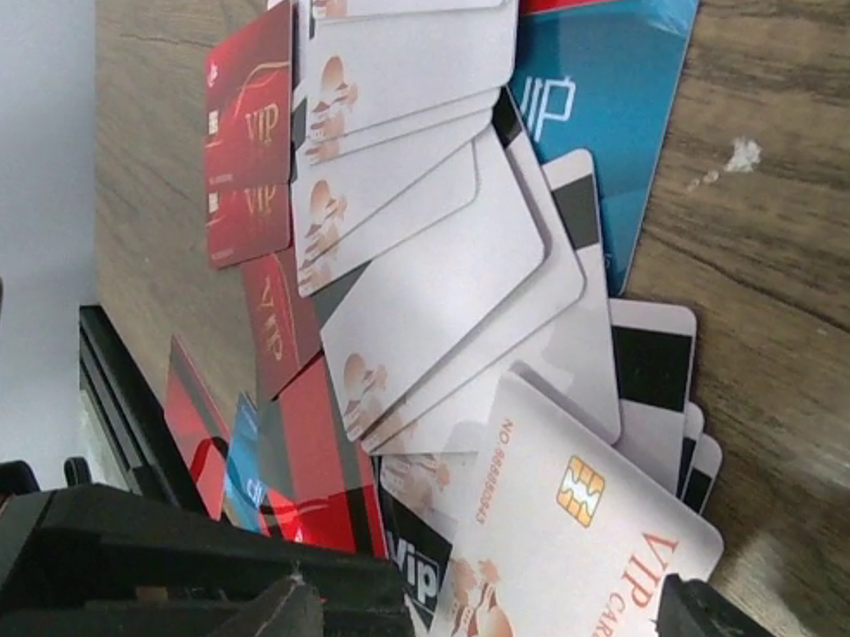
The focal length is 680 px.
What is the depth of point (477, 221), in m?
0.140
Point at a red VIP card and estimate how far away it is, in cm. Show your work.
Location: (249, 68)
Opposite edges: (247, 186), (250, 25)
Apparent span = sqrt((250 - 247)**2 + (186 - 25)**2) = 161 px
Physical span ~ 5.3 cm
Depth = focal length * physical span / apparent span = 680 * 5.3 / 161 = 22.4 cm
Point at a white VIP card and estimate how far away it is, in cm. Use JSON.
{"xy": [560, 511], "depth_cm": 12.9}
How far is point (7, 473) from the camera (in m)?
0.166
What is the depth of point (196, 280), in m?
0.298
